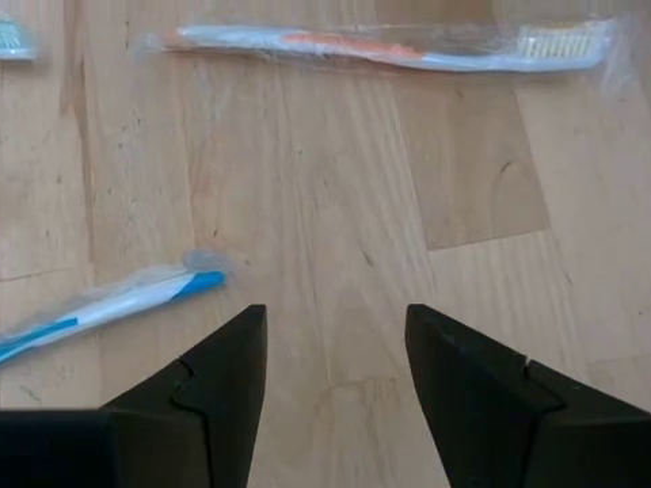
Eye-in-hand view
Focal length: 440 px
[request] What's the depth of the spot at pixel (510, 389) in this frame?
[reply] 0.066 meters
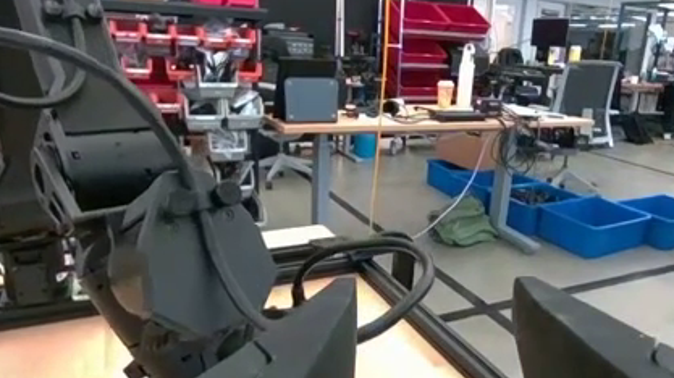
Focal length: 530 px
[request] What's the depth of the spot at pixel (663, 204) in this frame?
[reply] 3.152 meters
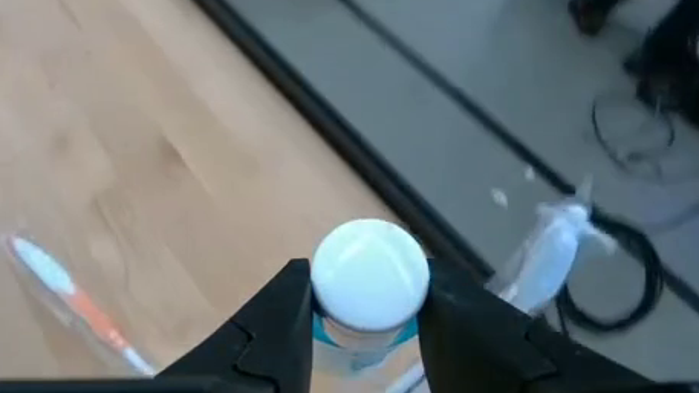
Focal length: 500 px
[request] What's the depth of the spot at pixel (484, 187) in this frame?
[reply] 1.615 meters
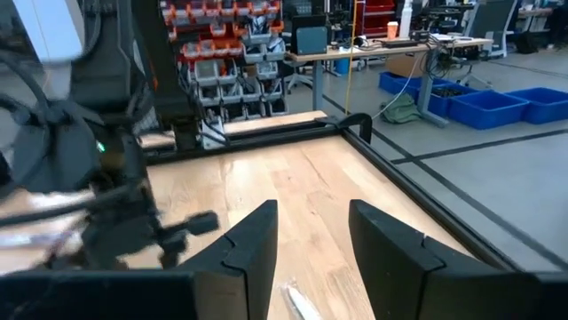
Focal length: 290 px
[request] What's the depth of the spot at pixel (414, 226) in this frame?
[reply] 0.426 meters
